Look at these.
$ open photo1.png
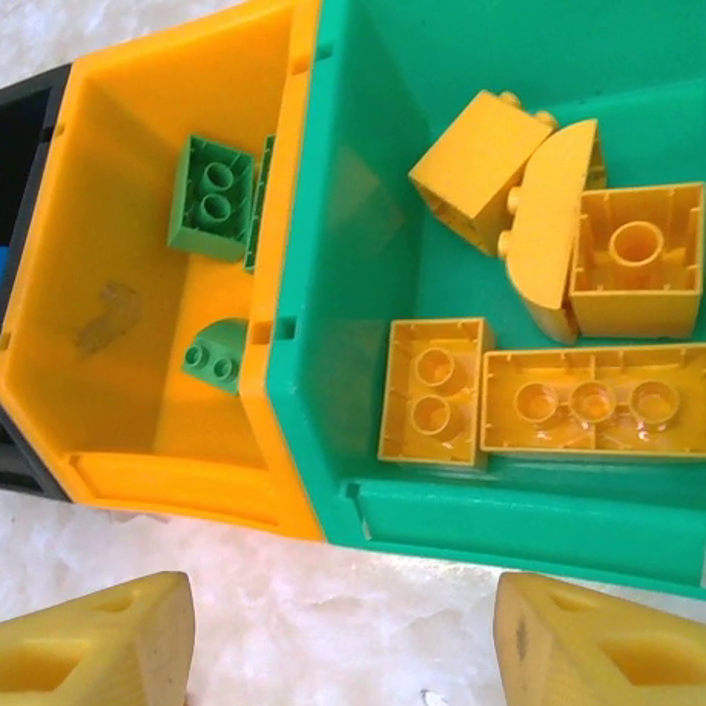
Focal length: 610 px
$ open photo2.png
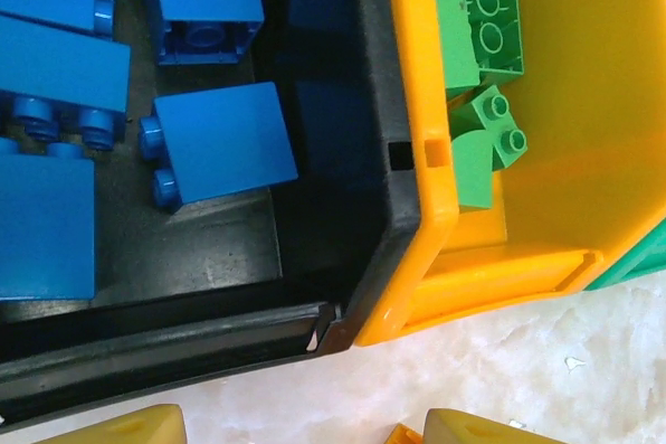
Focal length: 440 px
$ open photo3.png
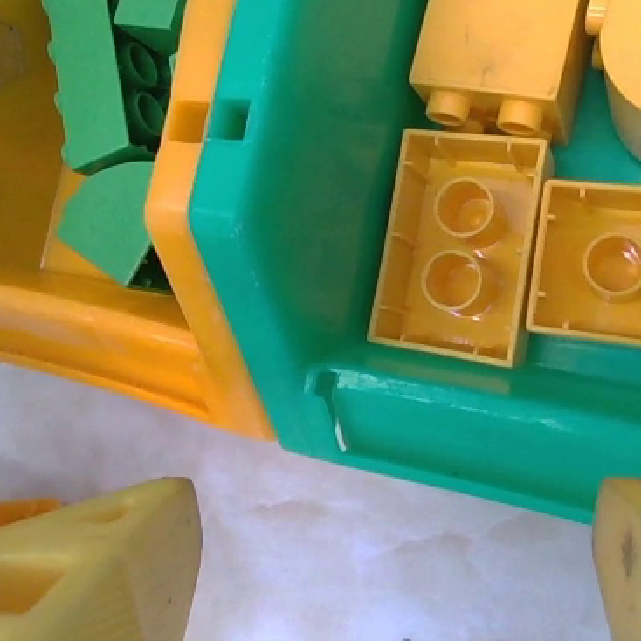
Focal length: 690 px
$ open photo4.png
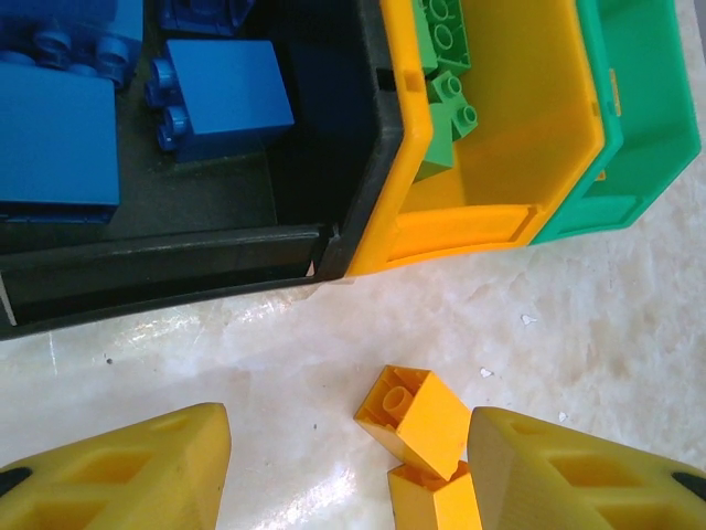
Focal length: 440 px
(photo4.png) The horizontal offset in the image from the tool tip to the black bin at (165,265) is 5.5 cm to the left.
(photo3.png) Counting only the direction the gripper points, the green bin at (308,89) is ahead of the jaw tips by 4.6 cm.
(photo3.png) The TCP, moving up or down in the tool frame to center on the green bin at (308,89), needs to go 4.7 cm up.
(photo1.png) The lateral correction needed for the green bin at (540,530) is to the right.
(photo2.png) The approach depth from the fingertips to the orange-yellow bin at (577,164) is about 11.6 cm.
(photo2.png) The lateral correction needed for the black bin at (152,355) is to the left.
